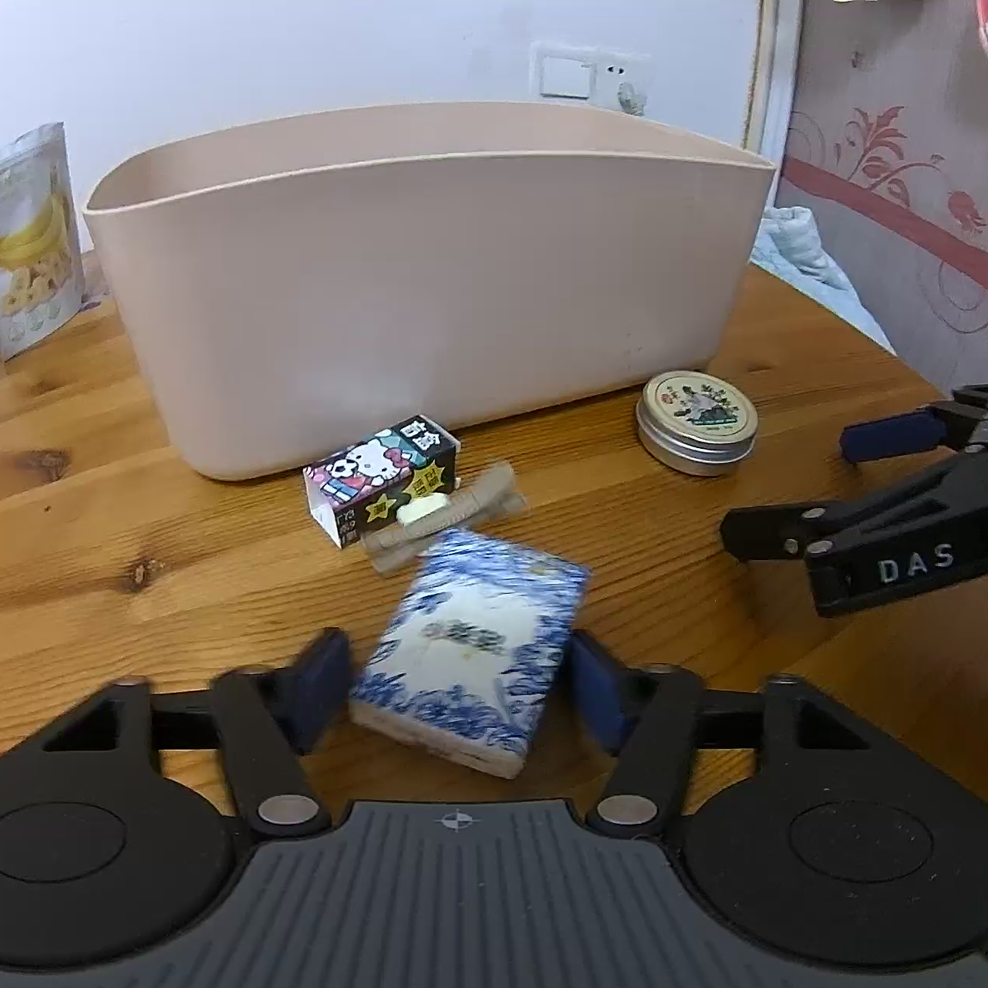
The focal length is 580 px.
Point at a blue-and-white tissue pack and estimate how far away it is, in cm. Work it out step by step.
Position in the image: (472, 660)
Opposite edges: (393, 617), (556, 679)
Span in pixels = √((556 - 393)² + (679 - 617)²) = 174 px
True span ≈ 4.4 cm
Depth = focal length · true span / span in pixels = 580 · 4.4 / 174 = 14.7 cm
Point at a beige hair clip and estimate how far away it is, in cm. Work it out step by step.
Position in the image: (453, 514)
Opposite edges: (371, 560), (515, 482)
Span in pixels = √((515 - 371)² + (560 - 482)²) = 164 px
True span ≈ 5.8 cm
Depth = focal length · true span / span in pixels = 580 · 5.8 / 164 = 20.5 cm
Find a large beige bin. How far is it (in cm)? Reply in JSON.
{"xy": [429, 309], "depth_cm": 18.2}
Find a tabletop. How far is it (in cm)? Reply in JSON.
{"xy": [36, 556], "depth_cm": 18.9}
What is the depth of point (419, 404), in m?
0.212
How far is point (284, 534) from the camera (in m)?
0.201
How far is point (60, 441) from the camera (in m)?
0.243
